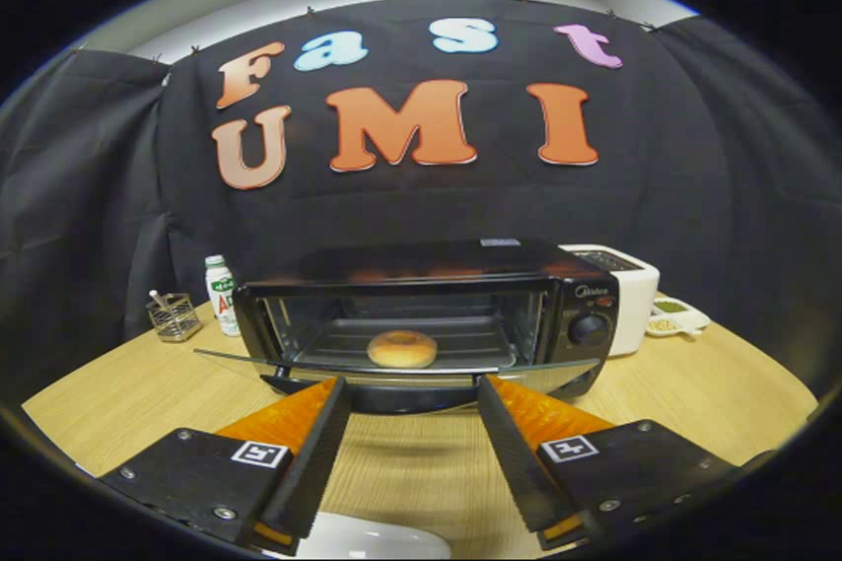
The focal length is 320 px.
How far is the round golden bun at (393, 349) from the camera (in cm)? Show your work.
Physical size ≈ 7.7 cm
Endpoints: (367, 349), (437, 349)
Size in pixels = 437 - 367 = 70 px
Depth = focal length × physical size / size in pixels = 320 × 7.7 / 70 = 35.2 cm
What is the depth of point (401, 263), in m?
0.353
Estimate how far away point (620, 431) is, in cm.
7.3
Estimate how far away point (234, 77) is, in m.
0.758
